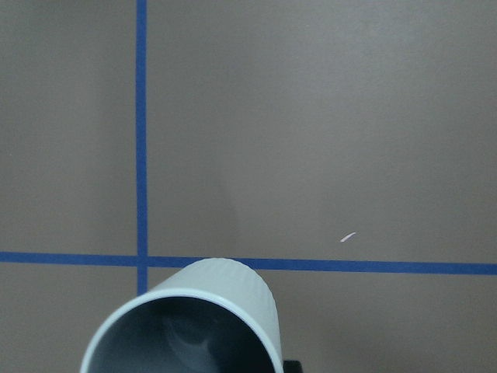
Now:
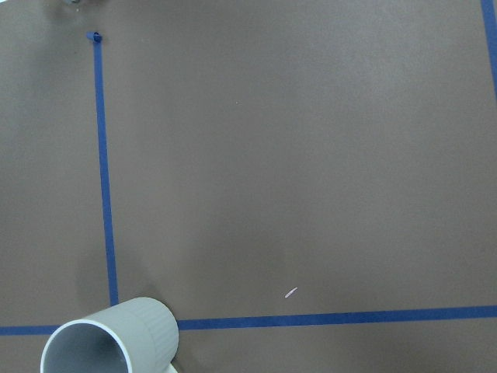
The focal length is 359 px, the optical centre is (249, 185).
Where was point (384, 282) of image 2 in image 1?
[443, 234]
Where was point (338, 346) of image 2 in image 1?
[388, 294]
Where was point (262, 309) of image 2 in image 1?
[312, 252]
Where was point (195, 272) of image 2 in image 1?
[241, 207]
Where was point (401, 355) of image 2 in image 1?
[450, 307]
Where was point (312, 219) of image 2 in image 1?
[378, 163]
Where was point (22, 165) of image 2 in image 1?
[33, 61]
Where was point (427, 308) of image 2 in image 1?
[482, 263]
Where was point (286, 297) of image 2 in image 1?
[341, 241]
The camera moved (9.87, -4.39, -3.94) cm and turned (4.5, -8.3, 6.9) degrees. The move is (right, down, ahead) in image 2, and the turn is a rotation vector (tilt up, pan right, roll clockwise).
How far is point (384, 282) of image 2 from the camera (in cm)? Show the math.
Same point in image 1: (443, 234)
Lens distortion: small
With the camera's turn undone = (443, 234) rotated by (-4.5, 8.3, -6.9) degrees = (526, 240)
Parallax in x = 526 − 384 = 142 px
Pixels from centre = 526 − 249 = 277 px
Depth = (focal length × move right − pixels from centre × move ahead) / parallax = (359 × 9.87 − 277 × (-3.94)) / 142 = (3543.33 − (-1091.38)) / 142 = 4634.71 / 142 = 32.6 cm
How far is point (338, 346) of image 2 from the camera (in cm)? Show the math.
Same point in image 1: (388, 294)
Lens distortion: small
With the camera's turn undone = (388, 294) rotated by (-4.5, 8.3, -6.9) degrees = (472, 312)
Parallax in x = 472 − 338 = 134 px
Pixels from centre = 472 − 249 = 223 px
Depth = (focal length × move right − pixels from centre × move ahead) / parallax = (359 × 9.87 − 223 × (-3.94)) / 134 = (3543.33 − (-878.62)) / 134 = 4421.95 / 134 = 33.0 cm
